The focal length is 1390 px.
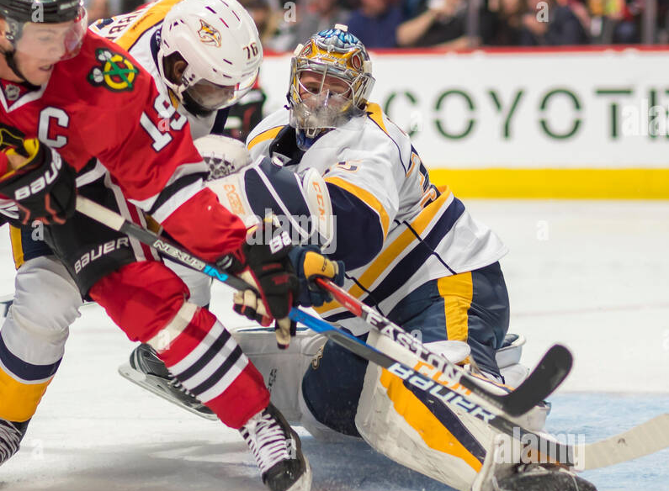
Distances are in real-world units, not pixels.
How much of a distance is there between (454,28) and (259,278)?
671 cm

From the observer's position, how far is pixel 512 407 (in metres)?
2.54

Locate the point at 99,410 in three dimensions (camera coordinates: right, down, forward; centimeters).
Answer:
(-58, 41, 344)

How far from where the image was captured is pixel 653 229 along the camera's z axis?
744cm

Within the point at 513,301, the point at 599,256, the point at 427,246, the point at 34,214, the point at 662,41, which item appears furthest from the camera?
the point at 662,41

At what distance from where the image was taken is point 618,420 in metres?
3.32

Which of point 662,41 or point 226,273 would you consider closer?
point 226,273

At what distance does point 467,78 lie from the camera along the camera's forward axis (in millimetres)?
8934

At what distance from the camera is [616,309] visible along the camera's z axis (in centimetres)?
502

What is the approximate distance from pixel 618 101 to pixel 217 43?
632 cm

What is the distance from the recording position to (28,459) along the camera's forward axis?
294cm

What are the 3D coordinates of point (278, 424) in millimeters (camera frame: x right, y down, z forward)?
(-108, 344, 2672)

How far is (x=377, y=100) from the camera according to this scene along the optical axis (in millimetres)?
8969

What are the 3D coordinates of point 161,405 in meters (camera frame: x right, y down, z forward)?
(-0.44, 0.41, 3.52)

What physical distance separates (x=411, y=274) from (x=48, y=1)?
1.00m

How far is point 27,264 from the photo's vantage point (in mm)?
2754

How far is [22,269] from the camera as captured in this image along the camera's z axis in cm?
276

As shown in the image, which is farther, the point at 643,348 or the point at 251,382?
the point at 643,348

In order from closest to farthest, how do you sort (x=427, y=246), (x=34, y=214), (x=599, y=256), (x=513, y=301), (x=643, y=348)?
(x=34, y=214)
(x=427, y=246)
(x=643, y=348)
(x=513, y=301)
(x=599, y=256)

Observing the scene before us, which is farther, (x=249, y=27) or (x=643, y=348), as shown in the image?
(x=643, y=348)

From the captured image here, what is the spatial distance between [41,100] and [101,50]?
0.15 meters

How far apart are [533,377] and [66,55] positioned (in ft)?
3.36

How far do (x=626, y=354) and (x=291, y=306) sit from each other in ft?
6.22
